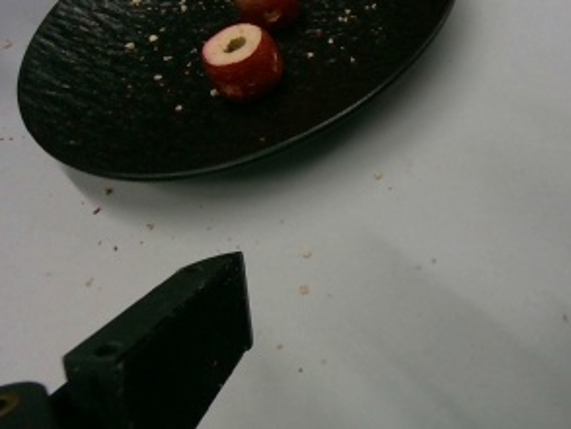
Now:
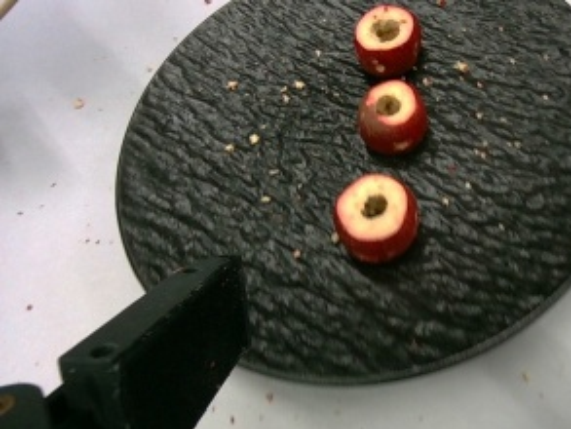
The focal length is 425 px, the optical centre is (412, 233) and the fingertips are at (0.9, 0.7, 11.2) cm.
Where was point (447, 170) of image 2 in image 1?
[314, 36]
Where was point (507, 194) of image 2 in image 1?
[361, 40]
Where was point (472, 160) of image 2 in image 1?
[336, 25]
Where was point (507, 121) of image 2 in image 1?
out of view
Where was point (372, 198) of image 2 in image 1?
[233, 40]
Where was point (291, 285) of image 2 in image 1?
[157, 109]
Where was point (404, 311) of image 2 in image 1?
[268, 127]
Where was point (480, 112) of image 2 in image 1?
out of view
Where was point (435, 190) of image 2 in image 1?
[303, 49]
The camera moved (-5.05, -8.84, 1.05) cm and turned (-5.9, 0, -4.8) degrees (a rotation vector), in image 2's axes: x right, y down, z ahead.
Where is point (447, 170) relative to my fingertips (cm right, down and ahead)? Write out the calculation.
Match in image 1: (314, 36)
Lens distortion: small
Corrected for the turn = (314, 36) rotated by (5.9, 0, 4.8) degrees = (328, -28)
Shift in y = -28 - 170 = -198 px
Pixels from centre = -28 - 233 = -261 px
Depth = (focal length × move down - pixels from centre × move ahead) / shift = (425 × (-8.84) - (-261) × 1.05) / (-198) = (-3757 - (-274.05)) / (-198) = -3482.95 / (-198) = 17.6 cm
Right of the camera = (x - centre x) × depth / focal length = (447 - 412) × 17.6 / 425 = 1.4 cm
Down from the camera = (y - centre y) × depth / focal length = (170 - 233) × 17.6 / 425 = -2.6 cm
From the fingertips = (right, down, depth) - fingertips = (1.4, -2.6, 17.6) - (0.9, 0.7, 11.2) = (0.5, -3.3, 6.4) cm
Would closing now pinch that exact spot? no
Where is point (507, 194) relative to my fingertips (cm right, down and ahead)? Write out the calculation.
Match in image 1: (361, 40)
Lens distortion: small
Corrected for the turn = (361, 40) rotated by (5.9, 0, 4.8) degrees = (377, -19)
Shift in y = -19 - 194 = -213 px
Pixels from centre = -19 - 233 = -252 px
Depth = (focal length × move down - pixels from centre × move ahead) / shift = (425 × (-8.84) - (-252) × 1.05) / (-213) = (-3757 - (-264.6)) / (-213) = -3492.4 / (-213) = 16.4 cm
Right of the camera = (x - centre x) × depth / focal length = (507 - 412) × 16.4 / 425 = 3.7 cm
Down from the camera = (y - centre y) × depth / focal length = (194 - 233) × 16.4 / 425 = -1.5 cm
From the fingertips = (right, down, depth) - fingertips = (3.7, -1.5, 16.4) - (0.9, 0.7, 11.2) = (2.8, -2.2, 5.2) cm
Would closing now pinch that exact spot? no
